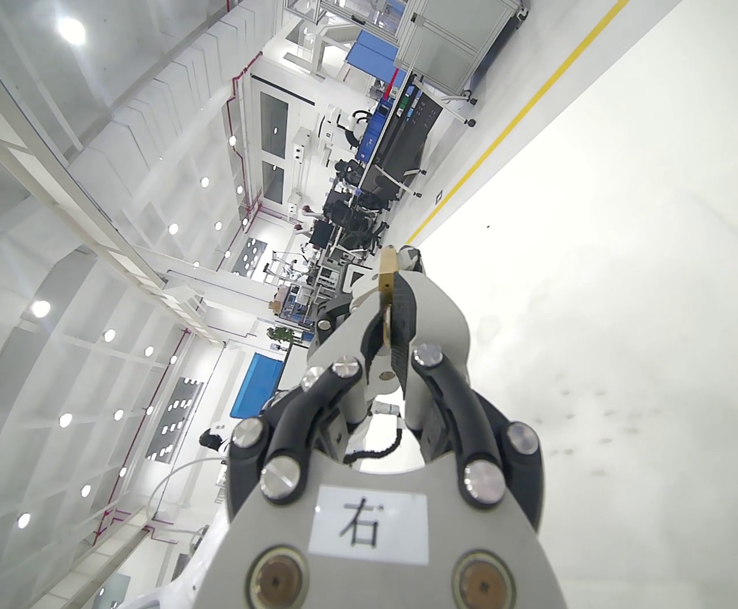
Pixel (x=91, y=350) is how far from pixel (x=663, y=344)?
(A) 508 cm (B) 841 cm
A
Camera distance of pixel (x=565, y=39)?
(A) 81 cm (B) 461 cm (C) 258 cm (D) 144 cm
D
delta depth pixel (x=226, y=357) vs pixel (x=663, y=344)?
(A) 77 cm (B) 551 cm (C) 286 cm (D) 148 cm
B
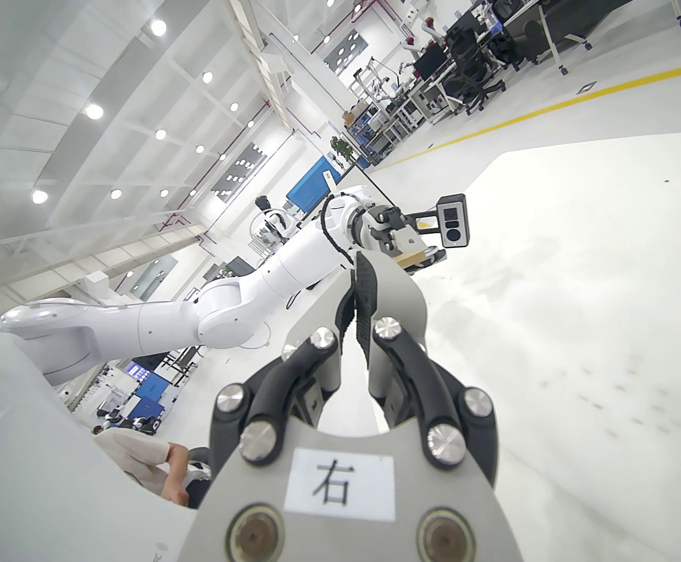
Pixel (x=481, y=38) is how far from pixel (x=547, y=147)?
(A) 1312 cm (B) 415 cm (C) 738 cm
B
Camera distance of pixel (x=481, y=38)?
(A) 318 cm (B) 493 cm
A
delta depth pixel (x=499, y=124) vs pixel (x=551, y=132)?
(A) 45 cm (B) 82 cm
B
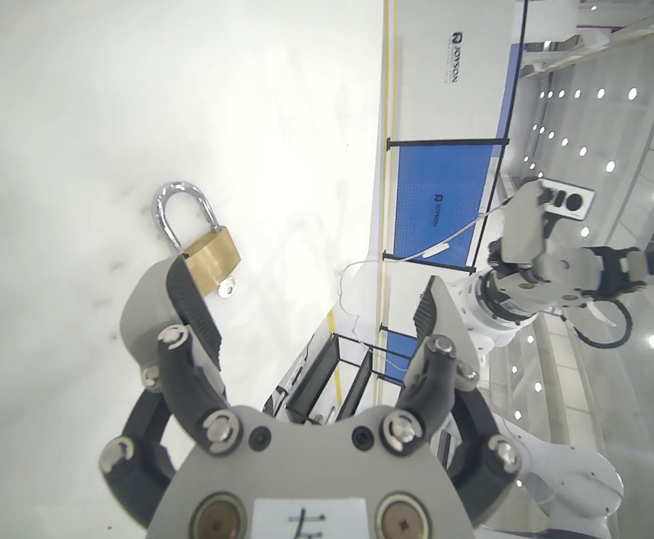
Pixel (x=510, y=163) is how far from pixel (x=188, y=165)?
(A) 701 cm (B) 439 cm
A
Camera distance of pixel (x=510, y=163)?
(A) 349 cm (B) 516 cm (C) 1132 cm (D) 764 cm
B
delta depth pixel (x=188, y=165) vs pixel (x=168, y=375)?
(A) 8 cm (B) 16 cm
A
